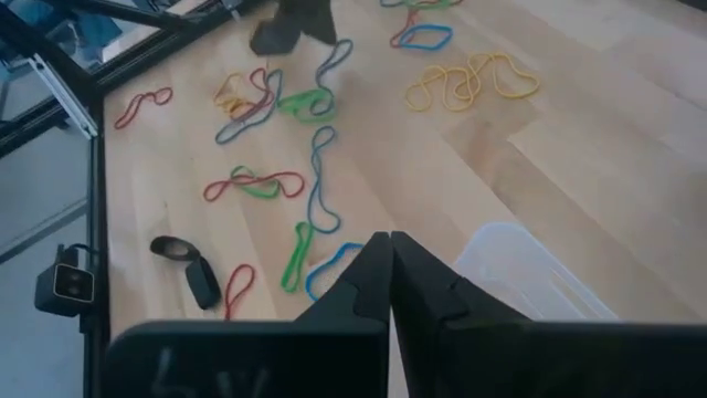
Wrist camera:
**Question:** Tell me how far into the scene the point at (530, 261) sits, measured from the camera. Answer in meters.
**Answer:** 0.294 meters

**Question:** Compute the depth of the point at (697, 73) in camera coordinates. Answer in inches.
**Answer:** 13.1 inches

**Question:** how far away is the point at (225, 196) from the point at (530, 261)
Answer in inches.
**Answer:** 13.4 inches

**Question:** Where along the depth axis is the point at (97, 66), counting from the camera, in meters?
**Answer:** 0.675 meters

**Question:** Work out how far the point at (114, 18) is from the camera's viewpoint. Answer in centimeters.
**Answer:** 60.4 centimeters

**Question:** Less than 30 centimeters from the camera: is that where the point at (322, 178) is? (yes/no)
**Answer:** No

